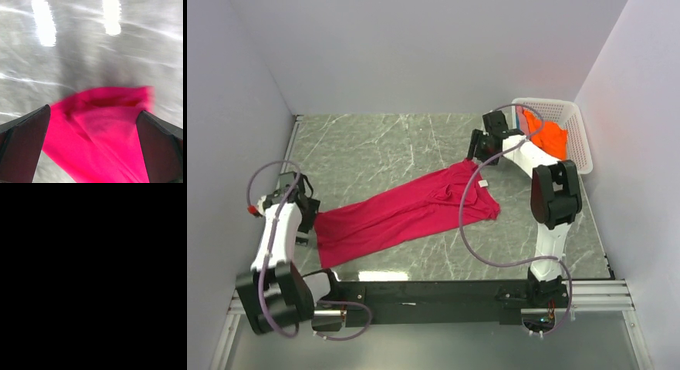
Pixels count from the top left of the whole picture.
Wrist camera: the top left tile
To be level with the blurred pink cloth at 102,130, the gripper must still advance 1.8 centimetres.
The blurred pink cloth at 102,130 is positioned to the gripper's right.
